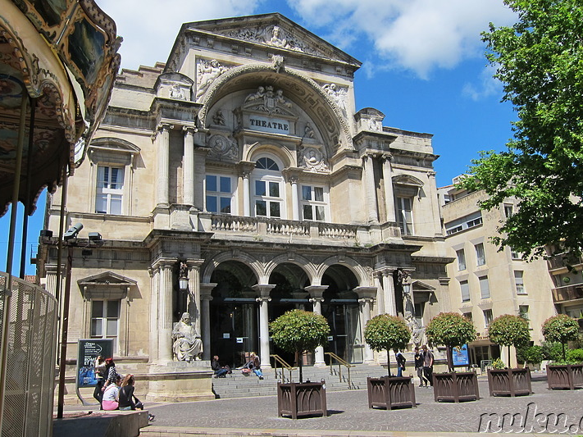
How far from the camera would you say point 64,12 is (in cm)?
723

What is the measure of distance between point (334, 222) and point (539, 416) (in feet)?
57.2

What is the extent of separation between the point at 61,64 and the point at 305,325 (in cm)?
1037

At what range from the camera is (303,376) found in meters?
23.6

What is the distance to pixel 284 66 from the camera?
95.8ft

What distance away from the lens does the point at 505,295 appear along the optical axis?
45333 mm

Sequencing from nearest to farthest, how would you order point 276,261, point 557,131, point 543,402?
1. point 543,402
2. point 557,131
3. point 276,261

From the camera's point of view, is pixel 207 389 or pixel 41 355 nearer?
pixel 41 355

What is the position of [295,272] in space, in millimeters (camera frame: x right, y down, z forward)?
(196, 2557, 27515)

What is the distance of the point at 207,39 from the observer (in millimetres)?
27565

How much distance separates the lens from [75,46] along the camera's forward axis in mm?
7993

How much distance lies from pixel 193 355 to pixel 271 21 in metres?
17.1

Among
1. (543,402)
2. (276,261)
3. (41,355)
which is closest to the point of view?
(41,355)

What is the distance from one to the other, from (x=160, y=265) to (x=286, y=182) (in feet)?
29.0

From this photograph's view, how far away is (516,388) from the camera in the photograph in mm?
17933

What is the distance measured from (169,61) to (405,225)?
14.8 meters

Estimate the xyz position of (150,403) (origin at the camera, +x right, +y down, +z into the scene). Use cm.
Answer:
(-499, 655, 2066)

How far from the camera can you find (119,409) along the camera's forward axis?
14.9 meters

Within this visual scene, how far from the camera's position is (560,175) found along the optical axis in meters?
21.7

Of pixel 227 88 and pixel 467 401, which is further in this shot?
pixel 227 88

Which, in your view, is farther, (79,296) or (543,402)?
(79,296)

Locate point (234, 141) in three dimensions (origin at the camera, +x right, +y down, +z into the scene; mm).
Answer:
(-2798, -3762, 28442)

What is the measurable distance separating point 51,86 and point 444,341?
16.2 meters
